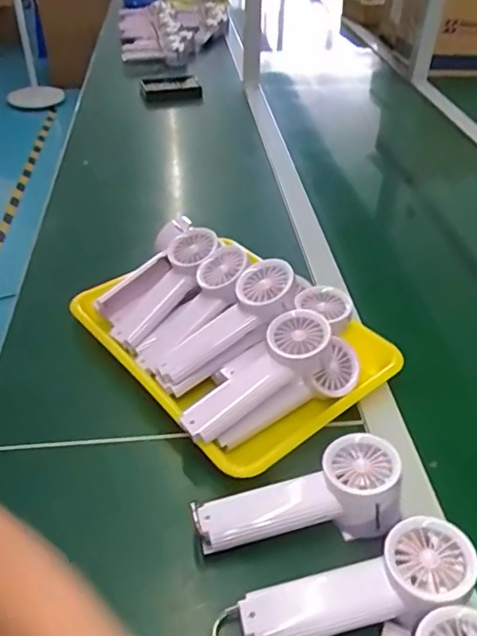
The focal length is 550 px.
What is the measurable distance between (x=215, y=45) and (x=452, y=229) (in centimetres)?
99.1

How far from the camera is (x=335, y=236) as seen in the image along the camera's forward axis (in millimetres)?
1991

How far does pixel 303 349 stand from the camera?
1.786 ft

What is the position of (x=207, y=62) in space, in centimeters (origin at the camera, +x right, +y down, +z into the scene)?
(-9.8, -80.0, 172.3)

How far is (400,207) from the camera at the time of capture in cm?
188.8

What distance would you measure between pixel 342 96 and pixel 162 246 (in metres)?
1.130

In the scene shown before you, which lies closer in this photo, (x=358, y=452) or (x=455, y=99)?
(x=358, y=452)

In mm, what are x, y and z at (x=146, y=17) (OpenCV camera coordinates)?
(-302, -988, 1809)

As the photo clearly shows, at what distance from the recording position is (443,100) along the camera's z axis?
1556 millimetres

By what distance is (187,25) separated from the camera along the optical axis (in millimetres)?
1707

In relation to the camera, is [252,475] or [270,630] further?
[252,475]

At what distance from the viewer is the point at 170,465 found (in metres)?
0.542

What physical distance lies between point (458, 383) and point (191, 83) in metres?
1.032

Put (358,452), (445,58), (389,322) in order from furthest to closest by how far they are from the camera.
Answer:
(445,58)
(389,322)
(358,452)

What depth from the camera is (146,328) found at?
2.083 feet

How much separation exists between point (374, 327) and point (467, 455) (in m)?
0.195

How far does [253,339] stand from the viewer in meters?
0.596

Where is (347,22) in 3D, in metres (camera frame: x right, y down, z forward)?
(0.424, -1.146, 2.142)

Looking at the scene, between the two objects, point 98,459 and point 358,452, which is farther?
point 98,459

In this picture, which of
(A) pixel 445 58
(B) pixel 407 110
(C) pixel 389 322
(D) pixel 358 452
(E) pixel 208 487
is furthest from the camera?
(B) pixel 407 110

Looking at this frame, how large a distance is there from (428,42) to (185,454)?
1396 millimetres

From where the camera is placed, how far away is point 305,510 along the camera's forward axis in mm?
461

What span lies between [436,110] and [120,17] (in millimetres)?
1018
